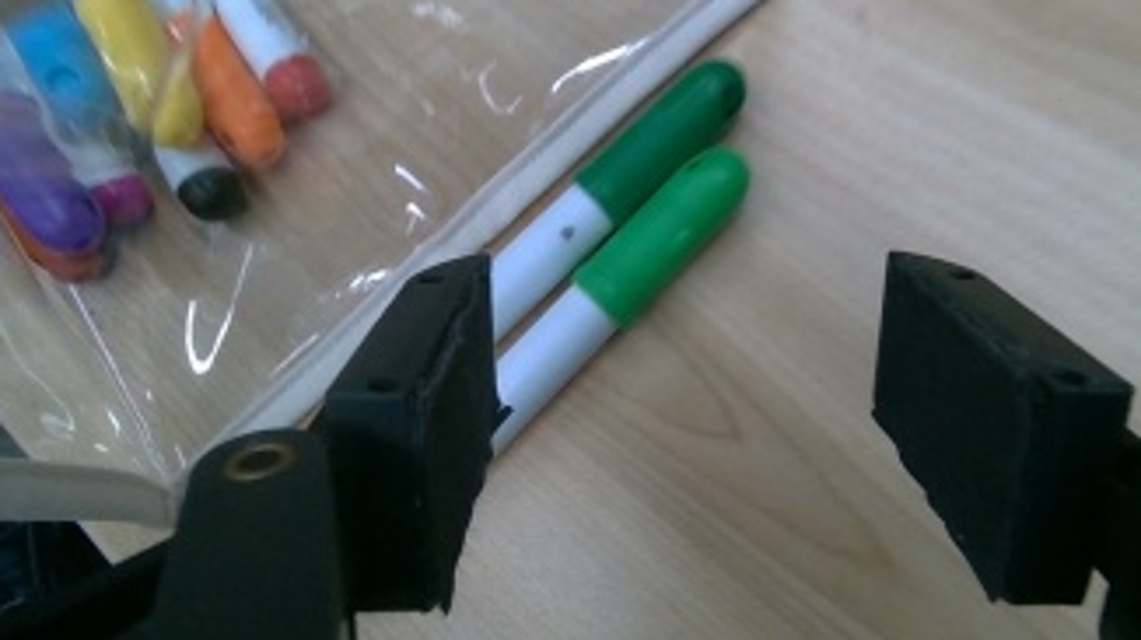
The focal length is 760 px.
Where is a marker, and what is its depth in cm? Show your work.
Location: (666, 232)
Opposite edges: (581, 269), (632, 321)
Size in pixels = sqrt((632 - 581)^2 + (321 - 269)^2) = 73 px
Real size: about 1.6 cm
Depth = focal length * real size / size in pixels = 760 * 1.6 / 73 = 16.7 cm
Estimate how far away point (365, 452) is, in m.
0.07
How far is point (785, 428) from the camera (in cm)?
16.8
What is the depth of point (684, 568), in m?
0.16
